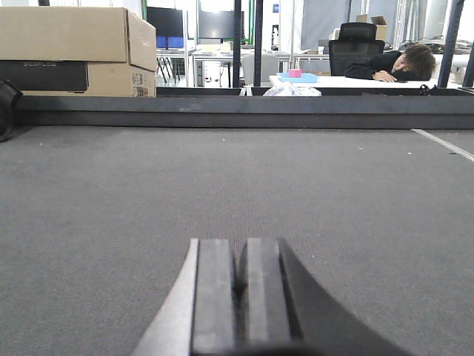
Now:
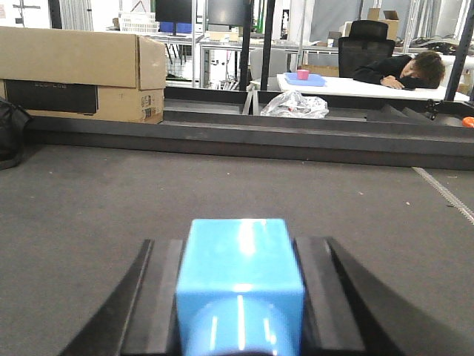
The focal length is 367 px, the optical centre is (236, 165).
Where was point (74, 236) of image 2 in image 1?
[63, 188]
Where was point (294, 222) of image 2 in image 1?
[293, 171]
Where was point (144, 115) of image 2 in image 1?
[136, 93]
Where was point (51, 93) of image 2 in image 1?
[40, 73]
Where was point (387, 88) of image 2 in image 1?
[380, 82]
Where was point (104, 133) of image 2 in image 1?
[95, 111]
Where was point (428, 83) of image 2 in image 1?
[420, 75]
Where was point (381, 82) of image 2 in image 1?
[373, 77]
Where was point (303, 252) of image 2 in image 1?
on the gripper
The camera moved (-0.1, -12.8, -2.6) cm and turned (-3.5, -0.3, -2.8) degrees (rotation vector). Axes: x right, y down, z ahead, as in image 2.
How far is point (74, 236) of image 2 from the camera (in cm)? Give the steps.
Match in image 1: (63, 188)
Lens distortion: small
Without the rotation = (63, 188) rotated by (3.5, 0.3, 2.8) degrees = (65, 157)
Parallax in y = 157 − 236 = -79 px
Pixels from centre = 157 − 165 = -8 px
Depth = (focal length × move down − pixels from centre × move ahead) ÷ parallax = (367 × (-12.8) − (-8) × (-2.6)) ÷ (-79) = (-4697.6 − 20.8) ÷ (-79) = -4718.4 ÷ (-79) = 59.7 cm
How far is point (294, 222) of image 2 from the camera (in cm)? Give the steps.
Match in image 1: (293, 171)
Lens distortion: small
Without the rotation = (293, 171) rotated by (3.5, 0.3, 2.8) degrees = (295, 151)
Parallax in y = 151 − 222 = -71 px
Pixels from centre = 151 − 165 = -14 px
Depth = (focal length × move down − pixels from centre × move ahead) ÷ parallax = (367 × (-12.8) − (-14) × (-2.6)) ÷ (-71) = (-4697.6 − 36.4) ÷ (-71) = -4734 ÷ (-71) = 66.7 cm
